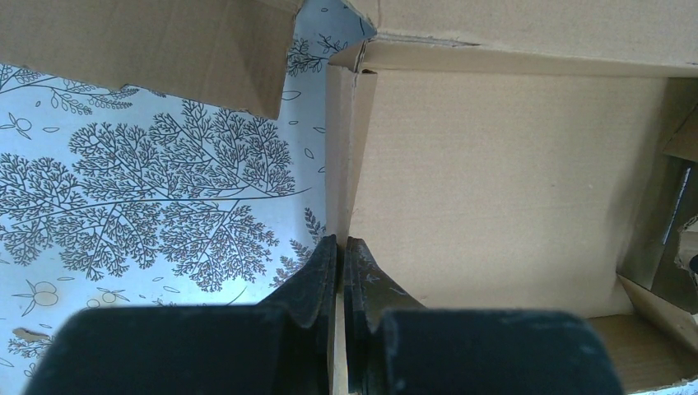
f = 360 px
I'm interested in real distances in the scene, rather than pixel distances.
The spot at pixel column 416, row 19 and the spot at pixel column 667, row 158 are twenty-two centimetres apart.
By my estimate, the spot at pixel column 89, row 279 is nineteen centimetres from the camera.
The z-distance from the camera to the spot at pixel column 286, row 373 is four centimetres.
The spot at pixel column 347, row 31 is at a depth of eighteen centimetres.
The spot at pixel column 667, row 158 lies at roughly twenty-three centimetres from the camera.
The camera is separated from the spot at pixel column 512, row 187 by twenty-one centimetres.
